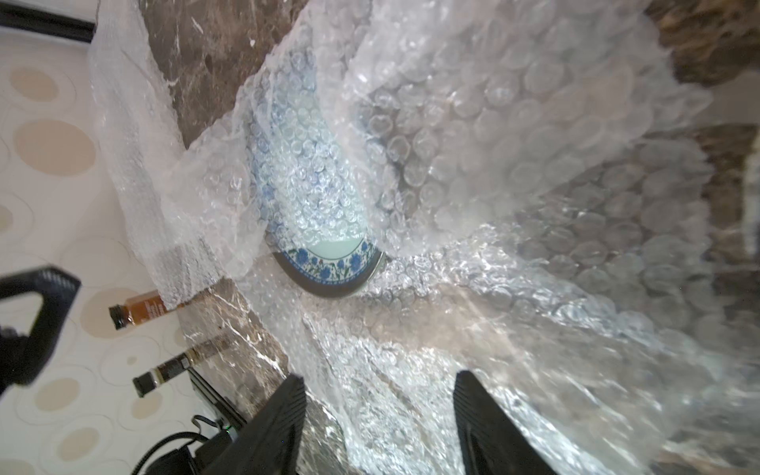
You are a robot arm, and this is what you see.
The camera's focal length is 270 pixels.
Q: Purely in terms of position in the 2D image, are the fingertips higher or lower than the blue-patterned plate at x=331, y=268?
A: lower
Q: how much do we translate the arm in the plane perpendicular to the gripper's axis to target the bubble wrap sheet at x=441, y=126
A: 22 millimeters right, then 78 millimeters up
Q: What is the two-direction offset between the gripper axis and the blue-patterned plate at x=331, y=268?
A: 37 millimeters left, then 22 millimeters down
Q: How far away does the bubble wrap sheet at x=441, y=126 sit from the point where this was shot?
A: roughly 94 millimeters
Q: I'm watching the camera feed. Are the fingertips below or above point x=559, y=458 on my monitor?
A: above
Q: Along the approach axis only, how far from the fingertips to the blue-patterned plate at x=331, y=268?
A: roughly 107 millimeters
